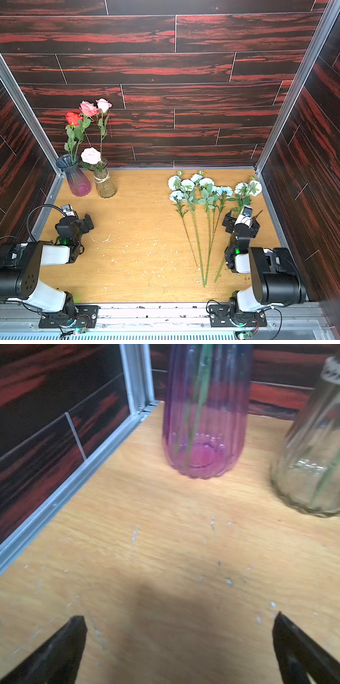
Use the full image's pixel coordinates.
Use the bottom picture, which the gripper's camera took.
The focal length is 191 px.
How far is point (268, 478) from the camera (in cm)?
25.0
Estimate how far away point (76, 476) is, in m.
0.329
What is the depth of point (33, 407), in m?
0.249
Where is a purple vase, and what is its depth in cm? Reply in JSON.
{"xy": [204, 432], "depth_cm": 21.0}
